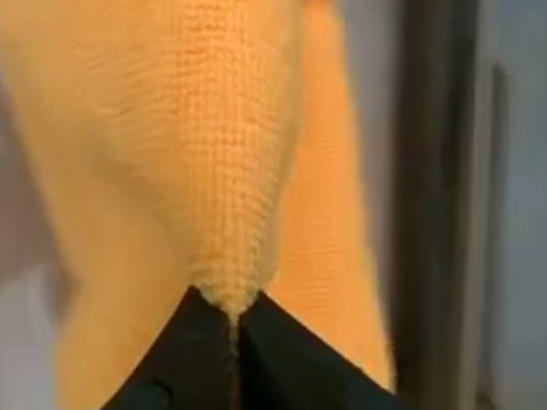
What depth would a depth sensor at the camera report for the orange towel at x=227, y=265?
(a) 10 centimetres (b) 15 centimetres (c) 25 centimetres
(a) 10 centimetres
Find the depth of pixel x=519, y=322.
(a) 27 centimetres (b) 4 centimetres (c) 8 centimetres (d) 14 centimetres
(a) 27 centimetres
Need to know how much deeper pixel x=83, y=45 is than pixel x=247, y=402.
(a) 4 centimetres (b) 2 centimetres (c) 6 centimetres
(a) 4 centimetres
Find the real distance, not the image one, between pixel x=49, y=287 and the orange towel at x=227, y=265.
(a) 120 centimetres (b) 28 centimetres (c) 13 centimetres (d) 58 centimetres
(c) 13 centimetres
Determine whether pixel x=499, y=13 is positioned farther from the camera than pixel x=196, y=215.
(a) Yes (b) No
(a) Yes
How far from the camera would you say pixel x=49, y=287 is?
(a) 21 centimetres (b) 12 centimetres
(a) 21 centimetres
